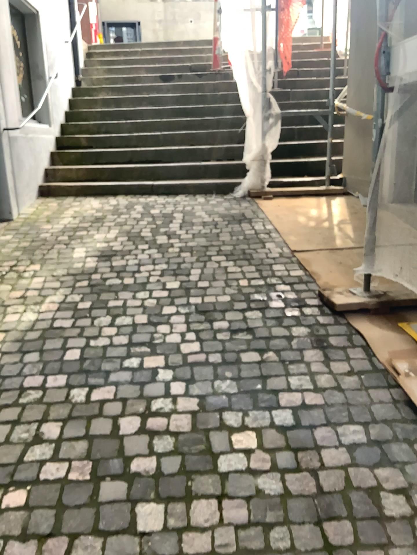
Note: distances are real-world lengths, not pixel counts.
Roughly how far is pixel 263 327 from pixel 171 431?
855 millimetres

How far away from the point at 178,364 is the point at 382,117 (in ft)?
5.07

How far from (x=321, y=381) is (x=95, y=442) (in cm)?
96

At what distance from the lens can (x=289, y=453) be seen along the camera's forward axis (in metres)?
1.66

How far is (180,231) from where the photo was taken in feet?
12.6

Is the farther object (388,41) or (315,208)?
(315,208)

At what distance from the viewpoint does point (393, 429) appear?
175cm

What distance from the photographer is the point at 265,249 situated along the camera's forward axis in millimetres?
3438

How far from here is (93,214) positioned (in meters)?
4.35

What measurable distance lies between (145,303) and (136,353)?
51 cm

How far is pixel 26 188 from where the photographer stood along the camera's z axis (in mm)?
4555

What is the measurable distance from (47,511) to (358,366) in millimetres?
1381

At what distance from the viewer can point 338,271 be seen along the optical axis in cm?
303

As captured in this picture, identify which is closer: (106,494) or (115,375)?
(106,494)

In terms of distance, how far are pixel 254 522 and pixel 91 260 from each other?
232 cm

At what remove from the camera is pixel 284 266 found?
10.3ft

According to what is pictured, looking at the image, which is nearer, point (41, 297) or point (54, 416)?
point (54, 416)

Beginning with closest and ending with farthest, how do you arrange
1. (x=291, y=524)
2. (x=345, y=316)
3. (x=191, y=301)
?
(x=291, y=524)
(x=345, y=316)
(x=191, y=301)

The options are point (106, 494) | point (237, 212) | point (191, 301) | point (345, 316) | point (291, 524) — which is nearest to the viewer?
point (291, 524)

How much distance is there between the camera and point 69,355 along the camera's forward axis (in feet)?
7.41

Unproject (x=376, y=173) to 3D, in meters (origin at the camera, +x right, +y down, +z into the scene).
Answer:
(0.84, -0.49, 2.35)

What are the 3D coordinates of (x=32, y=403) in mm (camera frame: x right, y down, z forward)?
(-727, 549, 1947)

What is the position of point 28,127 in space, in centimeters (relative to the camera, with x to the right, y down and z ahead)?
(-178, -142, 464)
